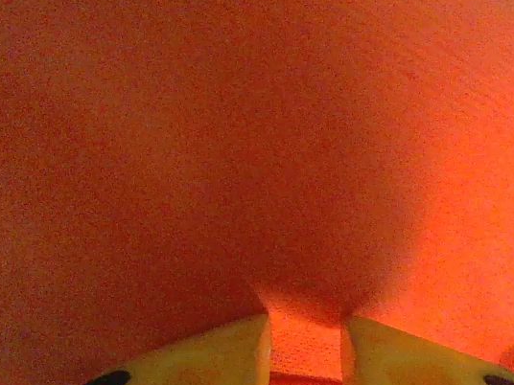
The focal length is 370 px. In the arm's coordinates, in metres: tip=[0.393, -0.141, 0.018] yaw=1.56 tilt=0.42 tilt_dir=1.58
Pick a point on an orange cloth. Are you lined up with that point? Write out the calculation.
Orange cloth: pixel (315, 146)
Where the gripper would land: (296, 319)
Gap right in the image: about 0.007 m
Gap up in the image: about 0.046 m
Image right, in the arm's axes = (cos(yaw), sin(yaw)) = (cos(1.56), sin(1.56)) = (0.011, 1.000)
Image up, in the arm's axes = (-sin(yaw), cos(yaw)) = (-1.000, 0.011)
Move = gap right * image right + gap up * image up = 0.007 * (0.011, 1.000) + 0.046 * (-1.000, 0.011) = (-0.046, 0.008) m
New position = tip + move = (0.393, -0.141) + (-0.046, 0.008) = (0.347, -0.133) m
Distance to move = sqrt((-0.046)^2 + 0.008^2) = 0.047 m
Lined up (within 0.02 m)? 0.047 >= 0.02, so no
